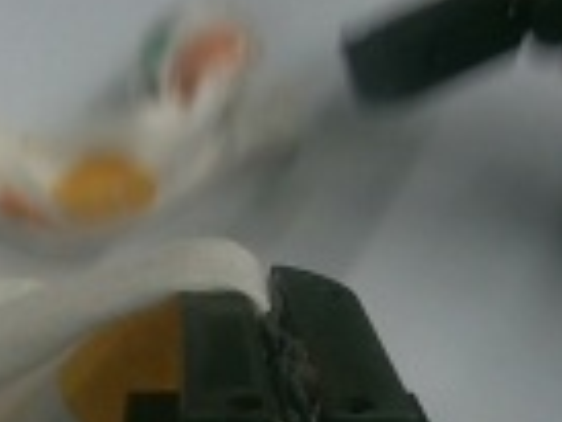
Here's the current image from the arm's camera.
**Give an estimate of the distance between pixel x=543, y=6 and pixel x=559, y=141. In centimeters, please.**
19

**Tell me the distance between pixel x=358, y=170 and pixel x=59, y=59. In centimeters, please.**
12

**does pixel x=543, y=6 exceed 44 centimetres in distance from the camera
True or false?**
false

**Which is farther from the spot the photo was taken from, pixel x=10, y=190 or pixel x=350, y=268?**
pixel x=350, y=268

**How far back from the lens is pixel x=75, y=206? In centimeters, please.**
26

